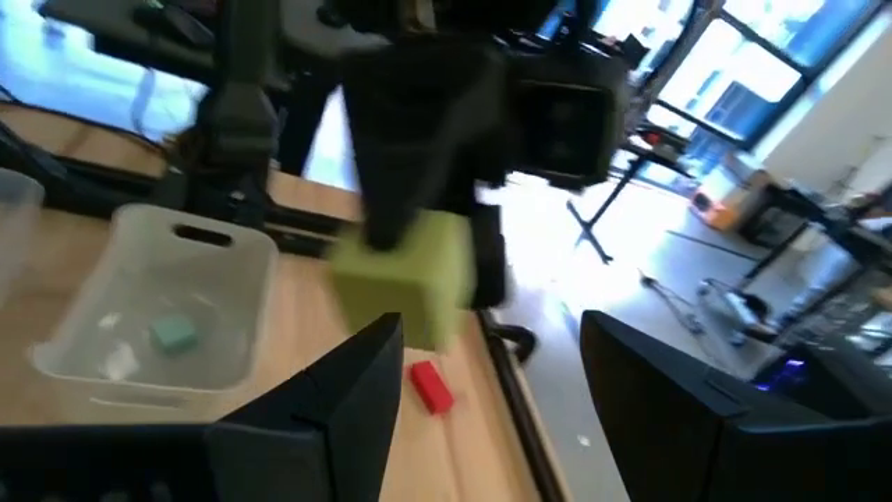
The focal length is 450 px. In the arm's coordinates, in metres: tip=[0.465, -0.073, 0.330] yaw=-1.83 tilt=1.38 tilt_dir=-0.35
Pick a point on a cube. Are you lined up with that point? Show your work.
Cube: at (411, 279)
Spot straight below the gripper: below the picture
Offset right in the picture ≈ -0.022 m
Offset up in the picture ≈ 0.012 m
Picture right, in the arm's axes = (cos(yaw), sin(yaw)) = (cos(-1.83), sin(-1.83)) = (-0.256, -0.967)
Picture up, in the arm's axes = (-sin(yaw), cos(yaw)) = (0.967, -0.256)
Move = offset right × picture right + offset up × picture up = -0.022 × (-0.256, -0.967) + 0.012 × (0.967, -0.256) = (0.017, 0.018) m
Target = tip + move = (0.465, -0.073) + (0.017, 0.018) = (0.482, -0.055) m
Distance to move = √(0.017² + 0.018²) = 0.025 m
Lined up (within 0.02 m)? 0.025 ≥ 0.02, so no
